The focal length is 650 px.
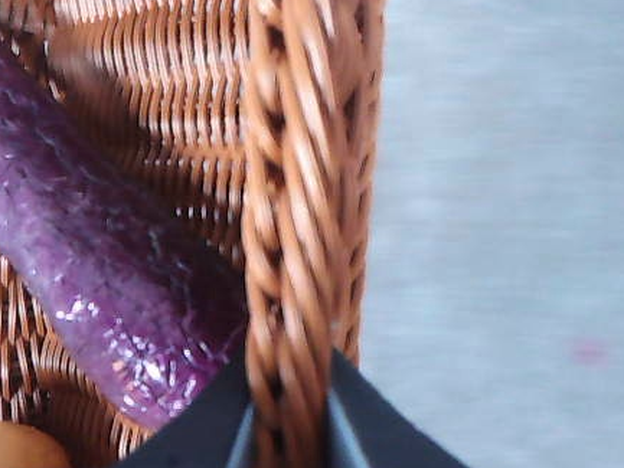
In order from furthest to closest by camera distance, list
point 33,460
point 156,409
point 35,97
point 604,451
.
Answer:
point 604,451 → point 33,460 → point 35,97 → point 156,409

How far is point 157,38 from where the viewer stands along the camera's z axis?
20.0cm

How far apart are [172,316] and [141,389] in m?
0.018

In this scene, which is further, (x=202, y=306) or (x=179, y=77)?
(x=179, y=77)

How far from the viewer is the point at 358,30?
111mm

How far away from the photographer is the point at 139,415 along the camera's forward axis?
0.498 feet

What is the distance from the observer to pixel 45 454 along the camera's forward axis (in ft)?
0.711

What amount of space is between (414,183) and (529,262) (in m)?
0.060

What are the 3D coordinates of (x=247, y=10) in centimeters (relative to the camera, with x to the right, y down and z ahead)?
(-1.8, -6.3, 18.2)

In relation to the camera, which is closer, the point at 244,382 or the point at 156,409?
the point at 244,382

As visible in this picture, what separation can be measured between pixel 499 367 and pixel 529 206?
65 millimetres

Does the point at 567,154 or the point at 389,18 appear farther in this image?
the point at 389,18

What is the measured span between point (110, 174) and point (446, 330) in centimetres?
15.5

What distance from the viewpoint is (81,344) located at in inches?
6.15

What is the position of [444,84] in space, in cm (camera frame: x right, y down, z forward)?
(5.9, -6.7, 29.0)

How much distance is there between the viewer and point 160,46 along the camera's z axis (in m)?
0.199

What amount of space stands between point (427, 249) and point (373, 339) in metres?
0.045

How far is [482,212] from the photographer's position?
27.1cm

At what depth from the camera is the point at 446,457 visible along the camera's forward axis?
0.087 meters

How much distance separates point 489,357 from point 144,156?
15.3 centimetres

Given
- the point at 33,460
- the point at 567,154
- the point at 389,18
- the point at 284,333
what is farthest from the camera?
the point at 389,18

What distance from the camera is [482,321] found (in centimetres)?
26.3

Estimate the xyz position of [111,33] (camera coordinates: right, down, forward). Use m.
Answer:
(-0.065, -0.065, 0.209)
